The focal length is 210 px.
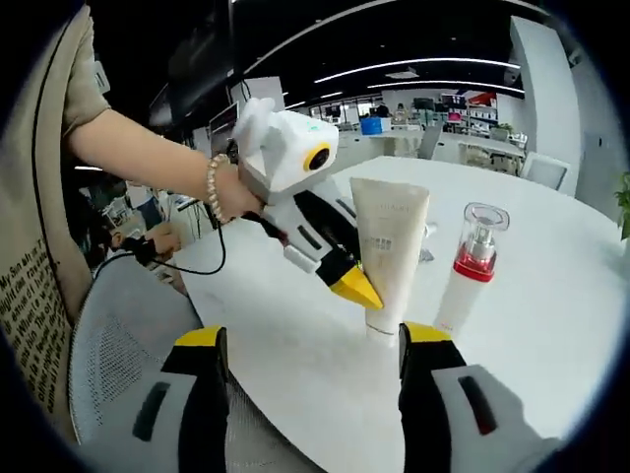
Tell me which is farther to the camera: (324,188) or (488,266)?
(324,188)

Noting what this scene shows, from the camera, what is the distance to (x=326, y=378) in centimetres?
18.8

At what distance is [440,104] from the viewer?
11.679 ft

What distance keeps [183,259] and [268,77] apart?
4975 mm

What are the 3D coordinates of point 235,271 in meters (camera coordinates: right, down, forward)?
(-0.157, 0.071, 0.398)

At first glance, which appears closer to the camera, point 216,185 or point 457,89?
point 216,185

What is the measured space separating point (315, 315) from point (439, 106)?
5.59m

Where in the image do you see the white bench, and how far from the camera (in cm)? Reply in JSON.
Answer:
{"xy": [295, 345], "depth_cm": 23.4}

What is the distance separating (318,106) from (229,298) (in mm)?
5859

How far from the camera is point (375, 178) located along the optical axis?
29.71 inches

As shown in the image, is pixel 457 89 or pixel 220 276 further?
pixel 457 89

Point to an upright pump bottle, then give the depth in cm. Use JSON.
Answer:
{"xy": [471, 266], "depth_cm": 12.2}

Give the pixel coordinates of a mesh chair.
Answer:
(118,335)

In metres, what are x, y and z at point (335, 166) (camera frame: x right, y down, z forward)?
(0.339, -1.086, 3.056)

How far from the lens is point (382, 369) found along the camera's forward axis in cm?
18.4

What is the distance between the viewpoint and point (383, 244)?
5.67 inches

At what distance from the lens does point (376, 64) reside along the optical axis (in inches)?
135.57

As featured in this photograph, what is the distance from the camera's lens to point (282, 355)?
8.80 inches

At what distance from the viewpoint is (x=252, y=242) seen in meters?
0.49

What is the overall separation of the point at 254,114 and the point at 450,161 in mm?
2337
